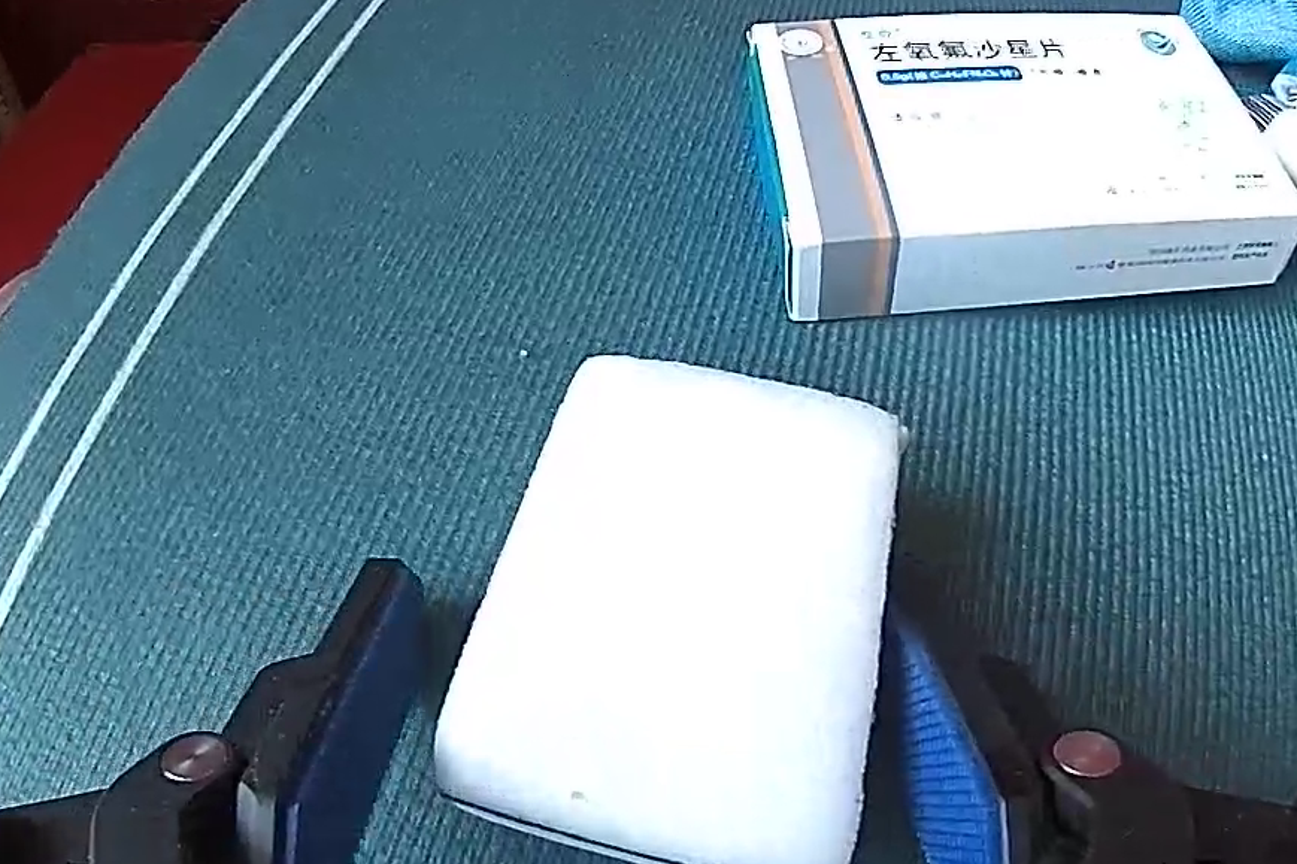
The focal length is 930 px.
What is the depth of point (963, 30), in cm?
17.5
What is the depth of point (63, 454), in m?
0.143
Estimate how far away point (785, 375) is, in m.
0.153
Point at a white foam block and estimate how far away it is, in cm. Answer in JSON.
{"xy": [660, 691], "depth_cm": 9.2}
